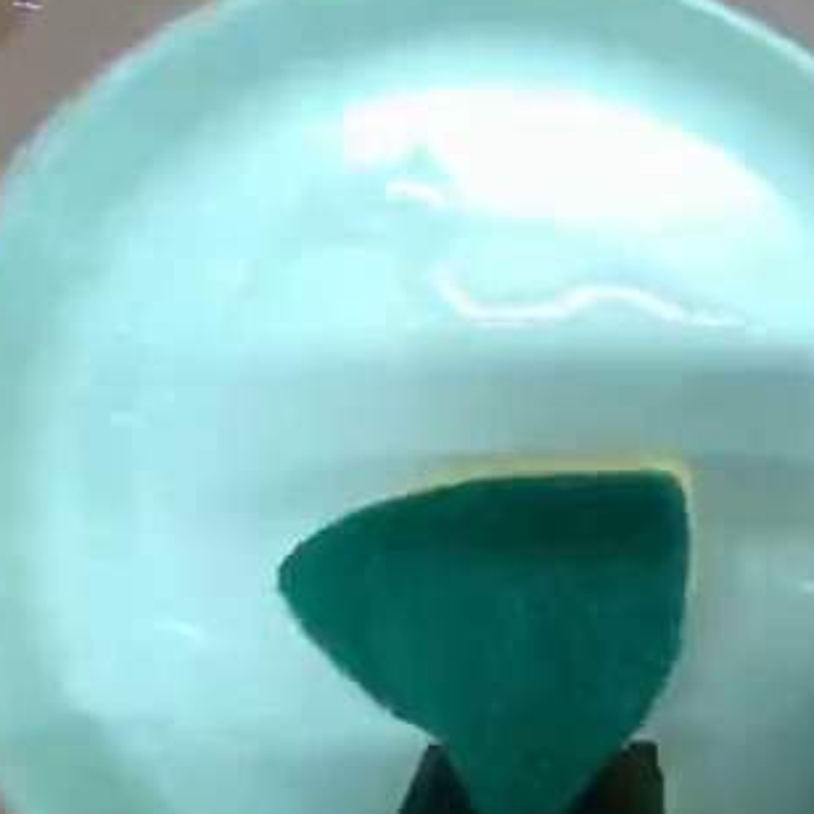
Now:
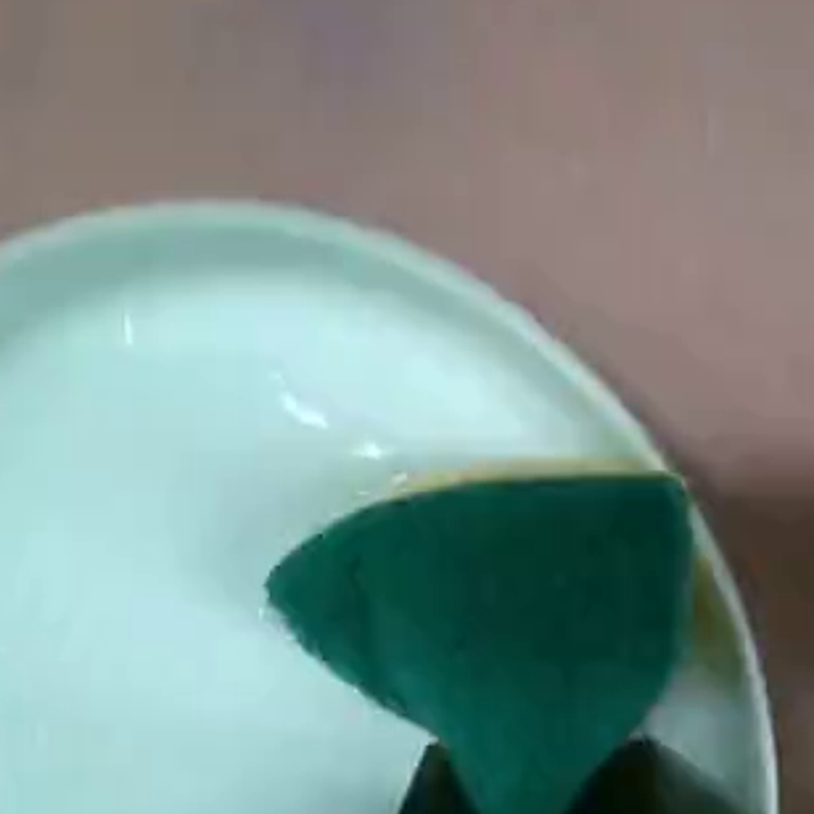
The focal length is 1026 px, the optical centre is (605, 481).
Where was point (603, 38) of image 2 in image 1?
out of view
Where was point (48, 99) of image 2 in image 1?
out of view
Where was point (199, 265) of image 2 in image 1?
[389, 36]
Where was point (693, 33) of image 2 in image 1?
out of view
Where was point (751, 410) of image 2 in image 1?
out of view
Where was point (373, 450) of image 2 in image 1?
[592, 221]
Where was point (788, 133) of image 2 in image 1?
out of view
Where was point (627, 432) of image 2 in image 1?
out of view
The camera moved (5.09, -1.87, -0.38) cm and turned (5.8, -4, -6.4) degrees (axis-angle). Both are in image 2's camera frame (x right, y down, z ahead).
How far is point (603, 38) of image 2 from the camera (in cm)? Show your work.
Same point in image 1: out of view, so can't triangulate
Estimated depth ≈ 16.0 cm
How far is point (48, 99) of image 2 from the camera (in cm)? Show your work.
Same point in image 1: out of view, so can't triangulate
Estimated depth ≈ 17.7 cm
